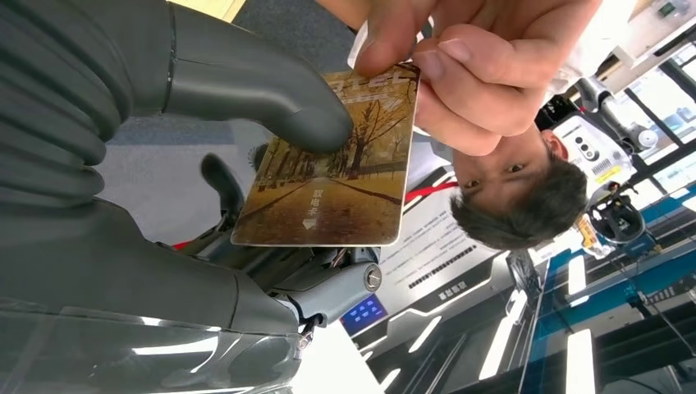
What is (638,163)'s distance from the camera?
6901 mm

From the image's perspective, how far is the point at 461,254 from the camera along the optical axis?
868.7 centimetres

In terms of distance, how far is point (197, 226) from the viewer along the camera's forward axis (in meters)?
3.174

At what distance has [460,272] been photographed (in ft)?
28.735

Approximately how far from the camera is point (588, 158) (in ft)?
5.541

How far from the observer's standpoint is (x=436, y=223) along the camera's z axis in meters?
8.905

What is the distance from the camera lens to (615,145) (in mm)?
1681

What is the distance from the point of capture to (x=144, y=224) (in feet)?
8.606
